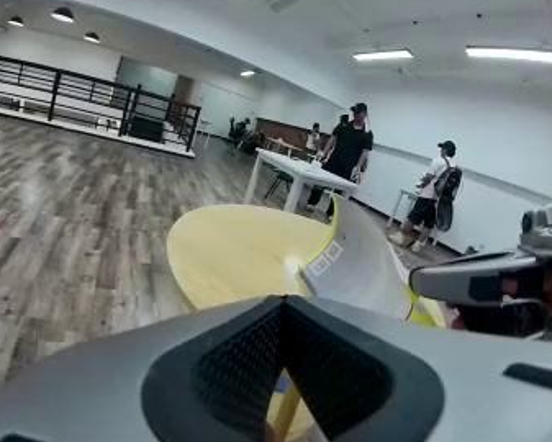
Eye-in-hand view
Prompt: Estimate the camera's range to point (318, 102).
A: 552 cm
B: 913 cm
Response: A

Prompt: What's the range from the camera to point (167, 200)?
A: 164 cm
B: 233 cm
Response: B

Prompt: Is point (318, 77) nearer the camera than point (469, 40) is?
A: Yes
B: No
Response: B

